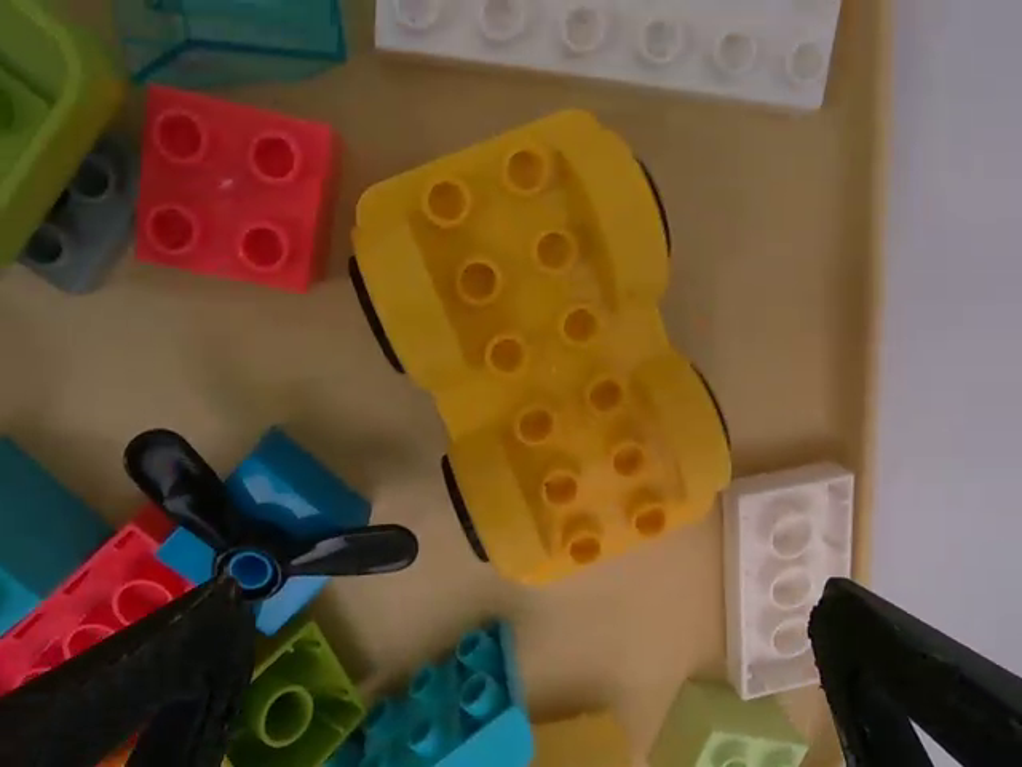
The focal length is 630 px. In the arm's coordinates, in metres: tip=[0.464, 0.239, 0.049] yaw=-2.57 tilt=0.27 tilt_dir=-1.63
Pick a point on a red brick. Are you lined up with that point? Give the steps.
Red brick: pixel (237, 187)
Going straight down, the gripper lands at: (499, 515)
Error right in the picture ~ -0.047 m
Error up in the picture ~ 0.066 m
Picture right, in the arm's axes = (cos(yaw), sin(yaw)) = (cos(-2.57), sin(-2.57)) = (-0.841, -0.541)
Picture up, in the arm's axes = (-sin(yaw), cos(yaw)) = (0.541, -0.841)
Move = error right * picture right + error up * picture up = -0.047 * (-0.841, -0.541) + 0.066 * (0.541, -0.841) = (0.075, -0.030) m
Goal = tip + move = (0.464, 0.239) + (0.075, -0.030) = (0.539, 0.209) m
Length of the move = sqrt(0.075**2 + (-0.030)**2) = 0.081 m
Lined up (within 0.02 m)? 0.081 >= 0.02, so no
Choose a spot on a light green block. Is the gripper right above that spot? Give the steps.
Light green block: pixel (727, 731)
Going straight down, the gripper lands at: (499, 515)
Error right in the picture ~ 0.064 m
Error up in the picture ~ -0.078 m
Picture right, in the arm's axes = (cos(yaw), sin(yaw)) = (cos(-2.57), sin(-2.57)) = (-0.841, -0.541)
Picture up, in the arm's axes = (-sin(yaw), cos(yaw)) = (0.541, -0.841)
Move = error right * picture right + error up * picture up = 0.064 * (-0.841, -0.541) + (-0.078) * (0.541, -0.841) = (-0.096, 0.031) m
Goal = tip + move = (0.464, 0.239) + (-0.096, 0.031) = (0.368, 0.270) m
Length of the move = sqrt((-0.096)**2 + 0.031**2) = 0.101 m
Lined up (within 0.02 m)? 0.101 >= 0.02, so no
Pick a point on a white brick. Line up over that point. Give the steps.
White brick: pixel (791, 580)
Going straight down, the gripper lands at: (499, 515)
Error right in the picture ~ 0.082 m
Error up in the picture ~ -0.036 m
Picture right, in the arm's axes = (cos(yaw), sin(yaw)) = (cos(-2.57), sin(-2.57)) = (-0.841, -0.541)
Picture up, in the arm's axes = (-sin(yaw), cos(yaw)) = (0.541, -0.841)
Move = error right * picture right + error up * picture up = 0.082 * (-0.841, -0.541) + (-0.036) * (0.541, -0.841) = (-0.088, -0.014) m
Goal = tip + move = (0.464, 0.239) + (-0.088, -0.014) = (0.376, 0.225) m
Length of the move = sqrt((-0.088)**2 + (-0.014)**2) = 0.089 m
Already lined up (within 0.02 m)? 0.089 >= 0.02, so no
